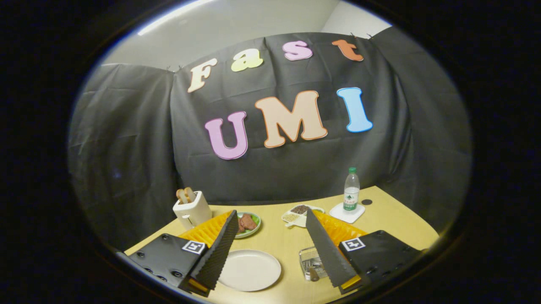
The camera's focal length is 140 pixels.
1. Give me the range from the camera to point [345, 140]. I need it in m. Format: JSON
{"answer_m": 0.694}
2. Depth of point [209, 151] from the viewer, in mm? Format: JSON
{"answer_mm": 837}
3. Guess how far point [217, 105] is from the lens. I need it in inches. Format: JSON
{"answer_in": 30.9}
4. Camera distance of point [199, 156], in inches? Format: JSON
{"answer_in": 33.7}
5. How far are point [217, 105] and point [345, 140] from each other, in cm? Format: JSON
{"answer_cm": 81.8}
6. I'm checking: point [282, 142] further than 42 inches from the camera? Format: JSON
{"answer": false}
